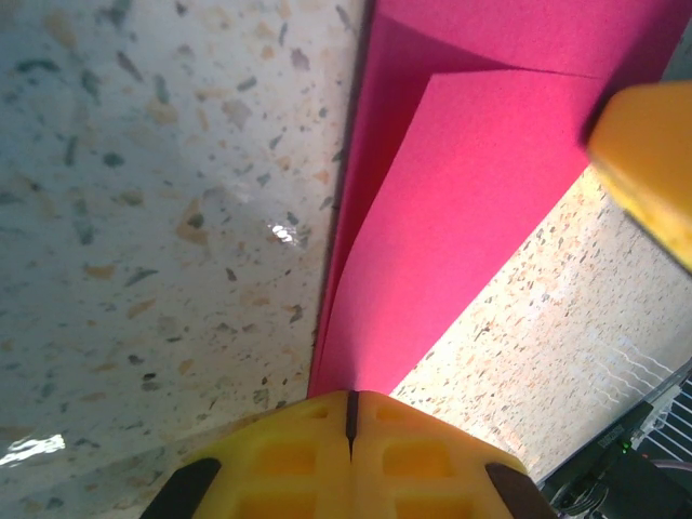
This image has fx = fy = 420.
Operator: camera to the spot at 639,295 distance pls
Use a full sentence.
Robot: The range from the camera to the spot at 639,295 is 205 mm.
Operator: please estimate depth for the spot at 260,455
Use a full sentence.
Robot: The spot at 260,455 lies at roughly 68 mm from the camera.
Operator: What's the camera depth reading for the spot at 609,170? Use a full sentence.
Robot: The z-distance from the camera to the spot at 609,170 is 95 mm.
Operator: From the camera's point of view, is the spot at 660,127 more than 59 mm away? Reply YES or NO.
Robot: YES
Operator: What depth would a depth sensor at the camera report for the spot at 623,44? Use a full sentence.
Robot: The camera is separated from the spot at 623,44 by 88 mm.
